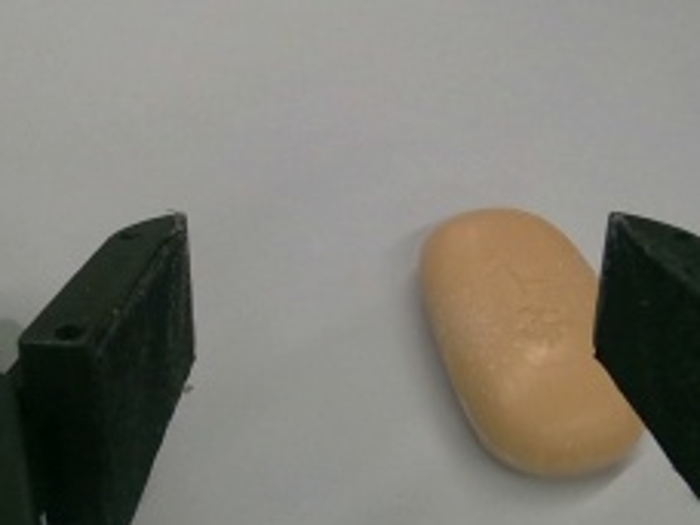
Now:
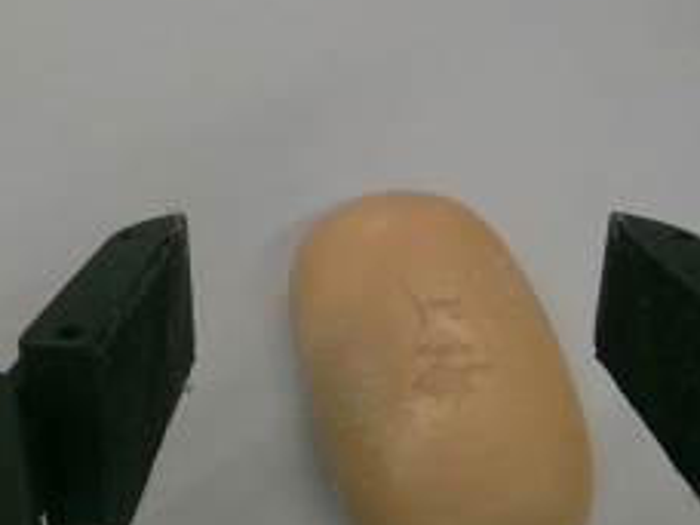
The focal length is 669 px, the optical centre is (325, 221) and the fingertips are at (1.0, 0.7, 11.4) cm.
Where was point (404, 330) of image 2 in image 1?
[511, 297]
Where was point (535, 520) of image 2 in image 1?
[607, 430]
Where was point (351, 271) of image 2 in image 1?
[469, 259]
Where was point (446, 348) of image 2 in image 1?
[541, 309]
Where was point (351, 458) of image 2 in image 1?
[478, 378]
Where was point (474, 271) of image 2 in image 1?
[557, 261]
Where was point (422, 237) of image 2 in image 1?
[518, 238]
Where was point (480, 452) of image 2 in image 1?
[569, 377]
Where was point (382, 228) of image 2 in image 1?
[488, 232]
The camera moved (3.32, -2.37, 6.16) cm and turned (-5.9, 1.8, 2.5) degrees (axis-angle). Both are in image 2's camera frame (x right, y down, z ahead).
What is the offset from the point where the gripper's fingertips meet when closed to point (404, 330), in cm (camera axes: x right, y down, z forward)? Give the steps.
Same point in image 1: (511, 297)
Lens distortion: small
Without the rotation = (511, 297) rotated by (5.9, -1.8, -2.5) degrees = (489, 220)
Parallax in y = 220 − 330 = -110 px
Pixels from centre = 220 − 221 = -1 px
Depth = (focal length × move down − pixels from centre × move ahead) ÷ parallax = (669 × (-2.37) − (-1) × 6.16) ÷ (-110) = (-1585.53 − (-6.16)) ÷ (-110) = -1579.37 ÷ (-110) = 14.4 cm
Right of the camera = (x − centre x) × depth ÷ focal length = (404 − 325) × 14.4 ÷ 669 = 1.7 cm
Down from the camera = (y − centre y) × depth ÷ focal length = (330 − 221) × 14.4 ÷ 669 = 2.3 cm
Offset = (right, down, depth) − fingertips = (1.7, 2.3, 14.4) − (1.0, 0.7, 11.4) = (0.7, 1.6, 3.0) cm
Between the fingers? no
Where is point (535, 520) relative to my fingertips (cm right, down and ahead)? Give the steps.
Same point in image 1: (607, 430)
Lens distortion: small
Without the rotation = (607, 430) rotated by (5.9, -1.8, -2.5) degrees = (583, 343)
Parallax in y = 343 − 520 = -177 px
Pixels from centre = 343 − 221 = 122 px
Depth = (focal length × move down − pixels from centre × move ahead) ÷ parallax = (669 × (-2.37) − 122 × 6.16) ÷ (-177) = (-1585.53 − 751.52) ÷ (-177) = -2337.05 ÷ (-177) = 13.2 cm
Right of the camera = (x − centre x) × depth ÷ focal length = (535 − 325) × 13.2 ÷ 669 = 4.1 cm
Down from the camera = (y − centre y) × depth ÷ focal length = (520 − 221) × 13.2 ÷ 669 = 5.9 cm
Offset = (right, down, depth) − fingertips = (4.1, 5.9, 13.2) − (1.0, 0.7, 11.4) = (3.1, 5.2, 1.8) cm
Between the fingers? no
